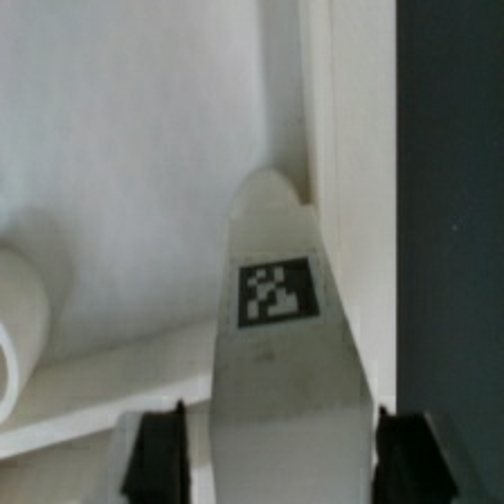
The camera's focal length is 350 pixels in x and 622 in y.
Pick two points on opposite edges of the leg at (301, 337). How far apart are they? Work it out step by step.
Physical size ~ 2.9 cm
Opposite edges: (219, 337), (352, 337)
Size in the image = 352 - 219 = 133 px
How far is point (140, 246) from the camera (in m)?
0.16
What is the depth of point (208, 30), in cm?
14.1
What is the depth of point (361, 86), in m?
0.12
